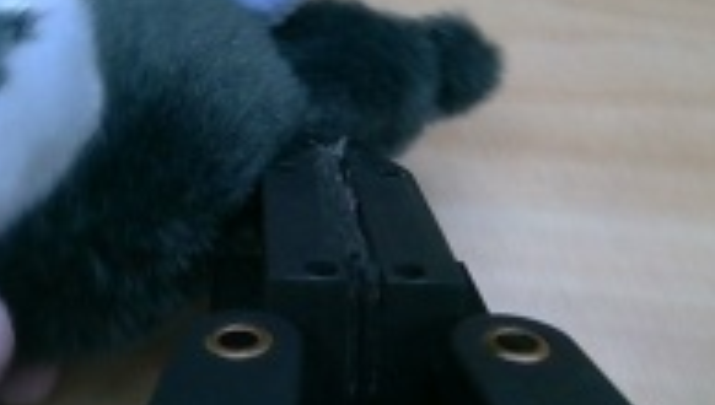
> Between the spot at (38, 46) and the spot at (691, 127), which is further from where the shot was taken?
The spot at (691, 127).
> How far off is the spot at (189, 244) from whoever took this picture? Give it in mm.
84 millimetres.
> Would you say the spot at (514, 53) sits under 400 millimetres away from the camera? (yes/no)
Yes.
